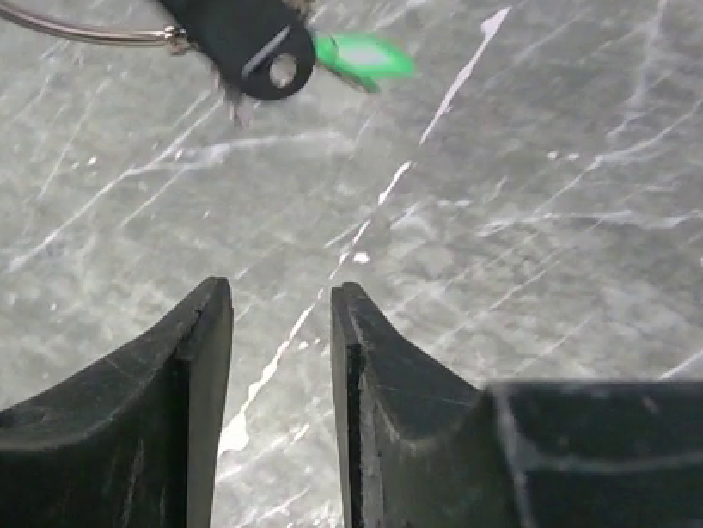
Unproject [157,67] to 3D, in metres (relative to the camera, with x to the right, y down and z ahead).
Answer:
(-0.136, -0.137, 0.458)

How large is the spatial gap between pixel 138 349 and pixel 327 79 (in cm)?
35.0

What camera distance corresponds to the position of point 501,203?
0.382m

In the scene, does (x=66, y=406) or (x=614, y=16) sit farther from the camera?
(x=614, y=16)

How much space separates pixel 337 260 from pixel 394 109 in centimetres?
9.9

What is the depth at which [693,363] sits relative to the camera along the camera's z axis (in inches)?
13.56

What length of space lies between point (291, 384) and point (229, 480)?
0.064 meters

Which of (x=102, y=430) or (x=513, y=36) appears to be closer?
(x=102, y=430)

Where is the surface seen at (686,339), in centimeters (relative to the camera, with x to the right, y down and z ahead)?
(16.5, 3.7, 34.7)

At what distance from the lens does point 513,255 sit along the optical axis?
375 millimetres

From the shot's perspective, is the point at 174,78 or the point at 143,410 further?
the point at 174,78

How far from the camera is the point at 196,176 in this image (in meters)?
0.432

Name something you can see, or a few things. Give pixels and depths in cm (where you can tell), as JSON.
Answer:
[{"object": "black-headed key", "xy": [217, 4], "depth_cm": 13.7}, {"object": "green-headed key", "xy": [360, 57]}]

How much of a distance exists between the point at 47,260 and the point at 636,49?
0.391 meters

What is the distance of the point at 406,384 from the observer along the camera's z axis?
0.289ft

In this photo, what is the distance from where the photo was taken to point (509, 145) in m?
0.388

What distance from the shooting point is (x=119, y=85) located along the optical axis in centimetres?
46.3

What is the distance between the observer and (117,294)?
0.427 metres
